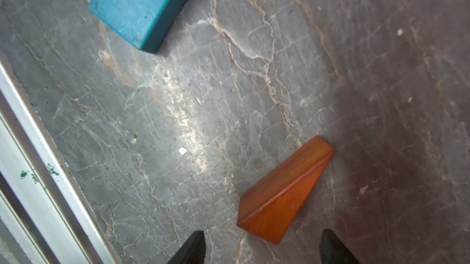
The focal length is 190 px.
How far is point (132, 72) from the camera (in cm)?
11.2
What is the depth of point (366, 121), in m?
0.121
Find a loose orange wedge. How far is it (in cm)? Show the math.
Location: (285, 193)
Edges: (252, 233), (310, 139)
Span in the image = sqrt((310 - 252)^2 + (233 - 139)^2) = 110 px
Real span ≈ 6.2 cm
Depth = focal length * real span / span in the image = 190 * 6.2 / 110 = 10.7 cm
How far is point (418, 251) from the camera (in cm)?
14.4
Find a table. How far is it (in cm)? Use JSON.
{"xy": [402, 88], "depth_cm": 11.7}
